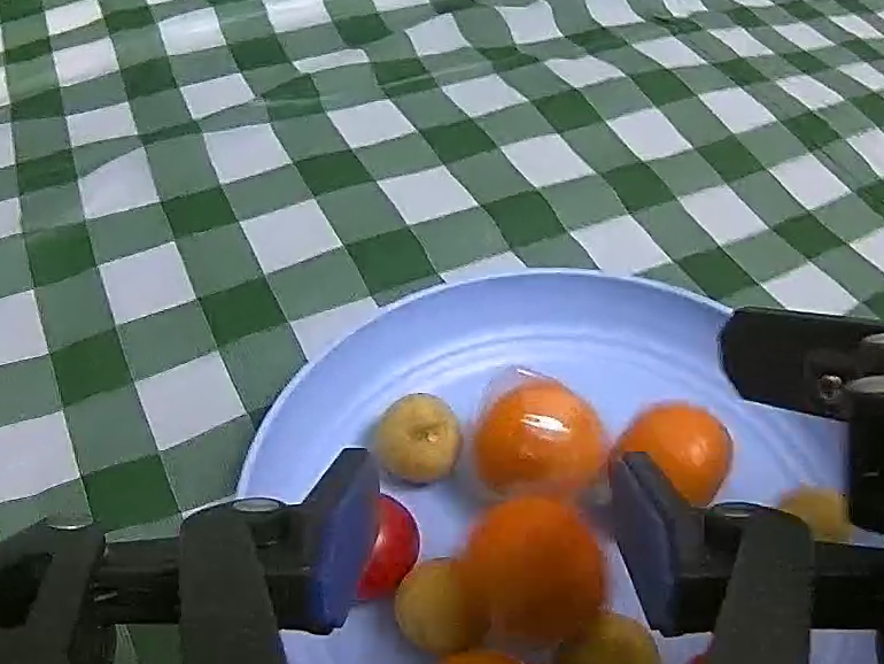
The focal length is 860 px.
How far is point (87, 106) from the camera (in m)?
0.386
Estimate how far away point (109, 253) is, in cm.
31.8
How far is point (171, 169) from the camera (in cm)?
35.4
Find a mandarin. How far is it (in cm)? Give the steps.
Position in the image: (533, 561)
Edge pixels: (481, 602), (594, 536)
Apparent span = sqrt((594 - 481)^2 + (602 - 536)^2) = 131 px
Physical span: about 3.3 cm
Depth = focal length * physical span / apparent span = 860 * 3.3 / 131 = 21.7 cm
